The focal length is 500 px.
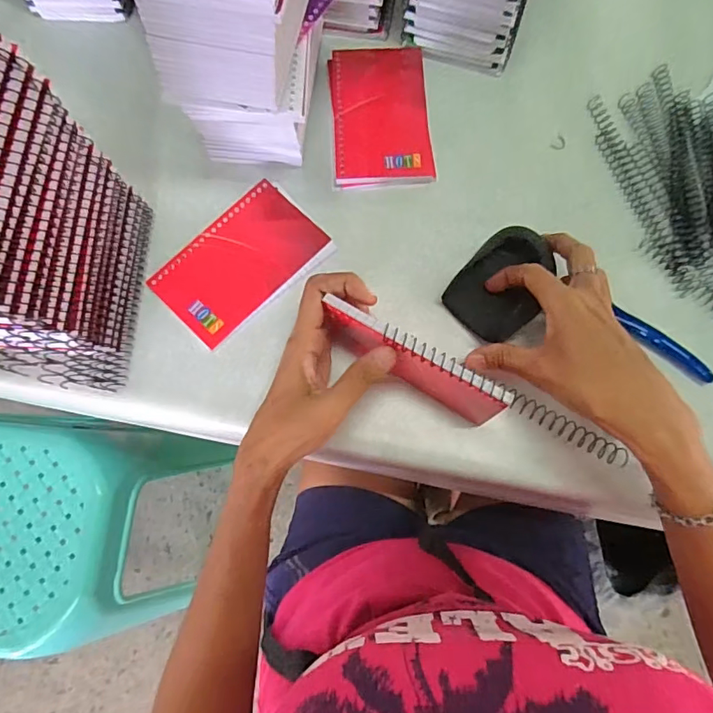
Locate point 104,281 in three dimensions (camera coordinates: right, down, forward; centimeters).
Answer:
(-17.7, -5.3, 34.9)

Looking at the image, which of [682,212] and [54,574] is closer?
[682,212]

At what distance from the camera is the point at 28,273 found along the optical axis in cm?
27.4

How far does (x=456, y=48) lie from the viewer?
0.434 m

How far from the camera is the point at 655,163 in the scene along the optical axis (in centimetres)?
41.2

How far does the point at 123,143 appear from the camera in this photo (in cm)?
41.8

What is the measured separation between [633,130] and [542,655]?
16.08 inches

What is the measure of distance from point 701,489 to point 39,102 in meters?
0.417

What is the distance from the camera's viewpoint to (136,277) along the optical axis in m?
0.392

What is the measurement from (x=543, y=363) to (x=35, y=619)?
62.3 centimetres

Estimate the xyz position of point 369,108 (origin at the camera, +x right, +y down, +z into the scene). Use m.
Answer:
(0.011, -0.212, 0.425)

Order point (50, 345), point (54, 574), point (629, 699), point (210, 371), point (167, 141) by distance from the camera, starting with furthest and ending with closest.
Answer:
1. point (54, 574)
2. point (167, 141)
3. point (210, 371)
4. point (50, 345)
5. point (629, 699)

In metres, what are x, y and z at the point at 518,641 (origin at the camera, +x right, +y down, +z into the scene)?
(0.084, 0.148, 0.258)

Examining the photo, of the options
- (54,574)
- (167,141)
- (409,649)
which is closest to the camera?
(409,649)

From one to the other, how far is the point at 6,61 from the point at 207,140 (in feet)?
0.551

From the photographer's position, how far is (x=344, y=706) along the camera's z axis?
0.734 feet

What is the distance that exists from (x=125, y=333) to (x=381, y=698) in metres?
0.300

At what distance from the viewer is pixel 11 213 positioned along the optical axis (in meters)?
0.257

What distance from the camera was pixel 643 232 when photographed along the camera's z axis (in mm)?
401

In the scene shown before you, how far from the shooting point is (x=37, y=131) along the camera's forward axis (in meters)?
0.270

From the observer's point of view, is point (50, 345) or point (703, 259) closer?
point (50, 345)

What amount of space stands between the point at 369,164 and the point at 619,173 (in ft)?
0.684

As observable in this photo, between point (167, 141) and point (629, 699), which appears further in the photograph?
point (167, 141)
